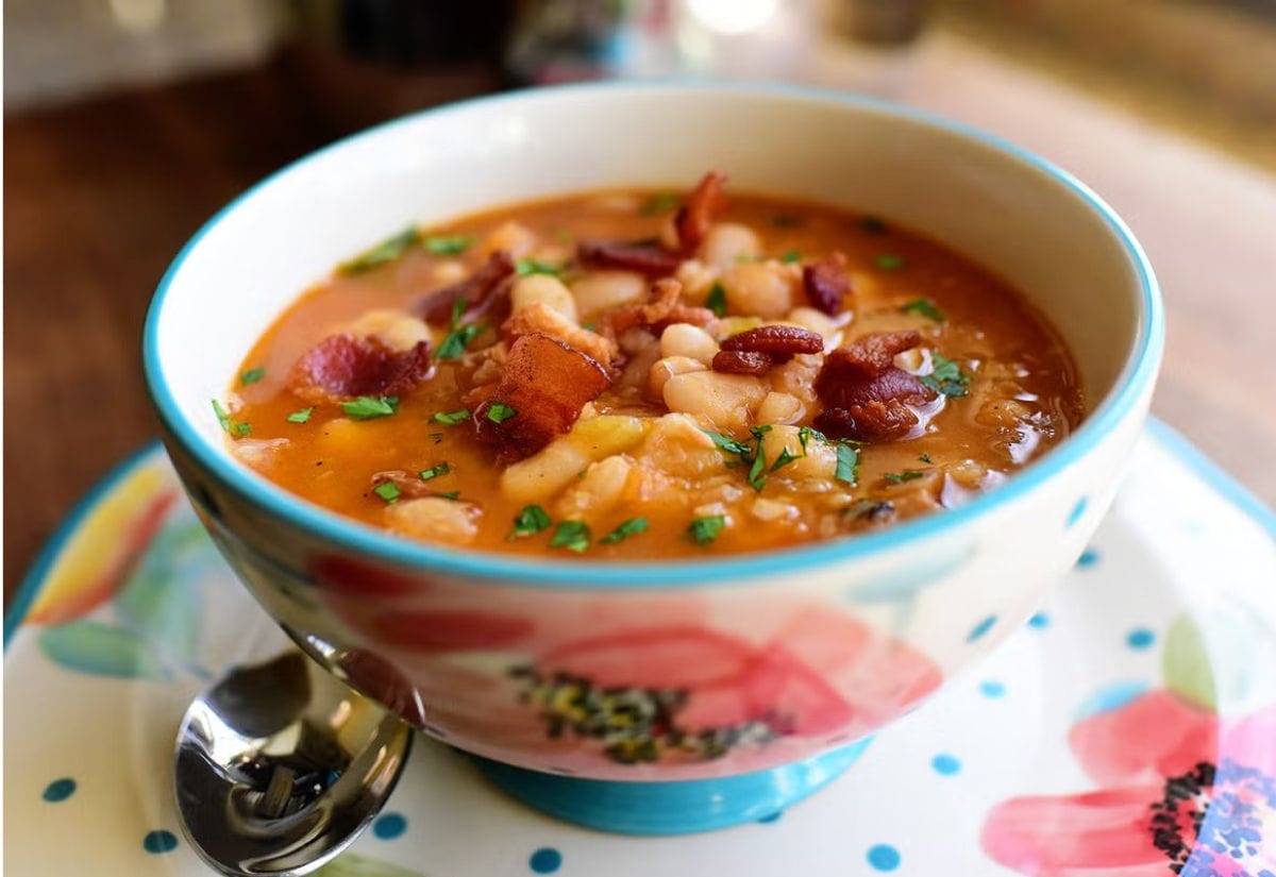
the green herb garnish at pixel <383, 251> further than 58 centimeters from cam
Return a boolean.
false
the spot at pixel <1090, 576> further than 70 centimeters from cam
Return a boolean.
false
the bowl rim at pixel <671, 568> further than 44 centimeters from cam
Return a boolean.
false
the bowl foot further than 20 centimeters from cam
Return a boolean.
true
